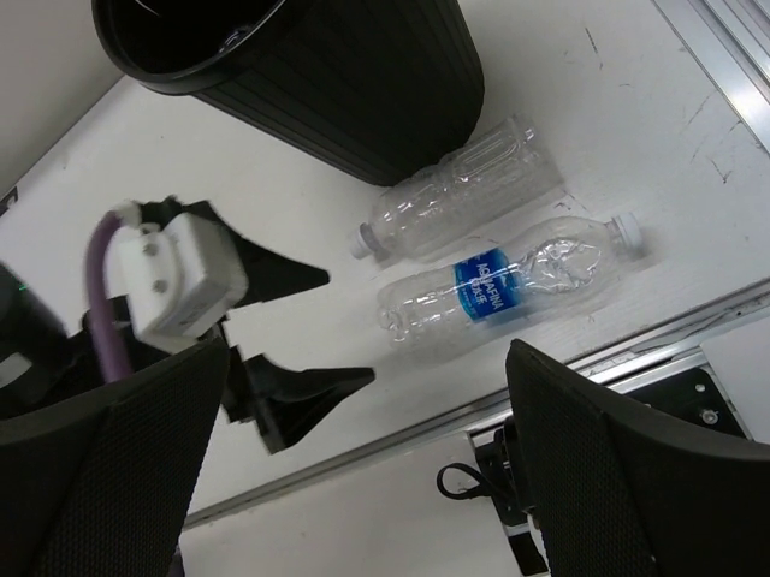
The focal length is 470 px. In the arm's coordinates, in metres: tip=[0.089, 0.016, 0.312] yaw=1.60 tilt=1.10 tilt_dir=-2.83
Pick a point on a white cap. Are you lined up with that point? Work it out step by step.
White cap: at (627, 222)
Where the gripper would land if lowered vertically: (541, 358)
Gap right in the image: about 0.075 m
Gap up in the image: about 0.104 m
Image right, in the arm's axes = (cos(yaw), sin(yaw)) = (cos(1.60), sin(1.60)) = (-0.029, 1.000)
Image up, in the arm's axes = (-sin(yaw), cos(yaw)) = (-1.000, -0.029)
Move = gap right * image right + gap up * image up = 0.075 * (-0.029, 1.000) + 0.104 * (-1.000, -0.029) = (-0.106, 0.072) m
Target = tip + move = (0.089, 0.016) + (-0.106, 0.072) = (-0.017, 0.088) m
Distance to move = sqrt((-0.106)^2 + 0.072^2) = 0.128 m
Lined up (within 0.02 m)? 0.128 >= 0.02, so no
